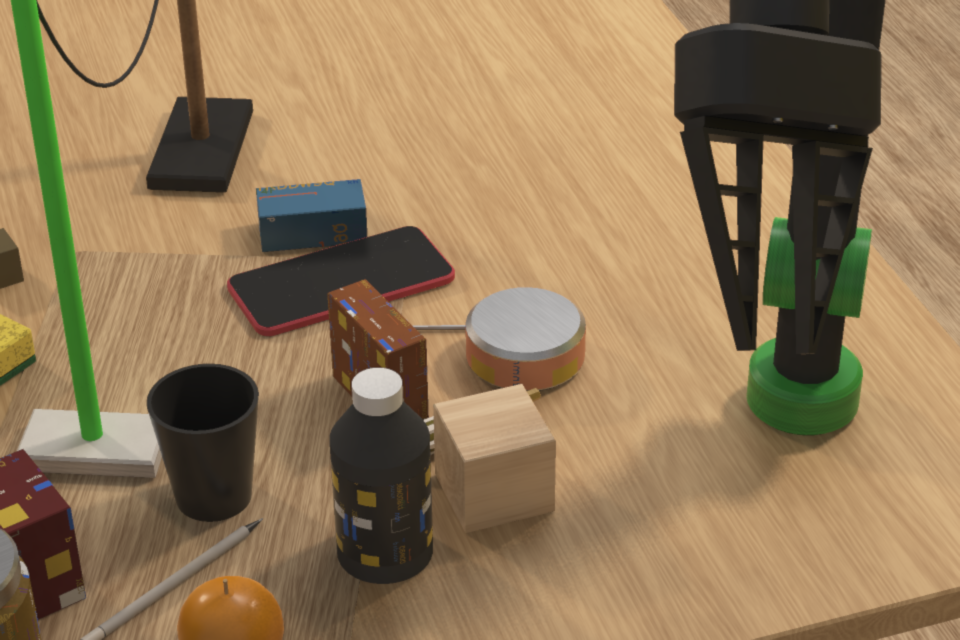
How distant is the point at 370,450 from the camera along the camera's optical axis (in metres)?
1.217

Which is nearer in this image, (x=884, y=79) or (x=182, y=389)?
(x=182, y=389)

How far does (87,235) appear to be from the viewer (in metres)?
1.589

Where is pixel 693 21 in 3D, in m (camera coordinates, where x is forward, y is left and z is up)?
(3.204, -0.336, 0.469)

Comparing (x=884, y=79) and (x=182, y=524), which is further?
(x=884, y=79)

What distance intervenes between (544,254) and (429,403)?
7.84 inches

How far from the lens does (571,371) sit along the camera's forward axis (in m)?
1.431

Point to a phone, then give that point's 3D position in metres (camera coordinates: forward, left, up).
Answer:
(331, 268), at (1.534, 0.112, 0.039)

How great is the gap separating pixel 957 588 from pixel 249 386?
464 millimetres

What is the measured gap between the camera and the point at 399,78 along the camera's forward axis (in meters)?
1.780

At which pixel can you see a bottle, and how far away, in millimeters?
(381, 482), 1224 millimeters

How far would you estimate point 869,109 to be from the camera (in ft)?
3.266

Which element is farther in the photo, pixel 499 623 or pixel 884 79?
pixel 884 79

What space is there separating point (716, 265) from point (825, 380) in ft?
1.374

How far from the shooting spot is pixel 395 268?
5.032ft

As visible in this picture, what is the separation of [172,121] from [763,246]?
502 millimetres

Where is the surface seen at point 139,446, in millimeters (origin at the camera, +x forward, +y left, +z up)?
(1360, 227, -84)

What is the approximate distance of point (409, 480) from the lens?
123.1 centimetres

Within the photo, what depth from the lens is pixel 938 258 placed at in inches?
105.52
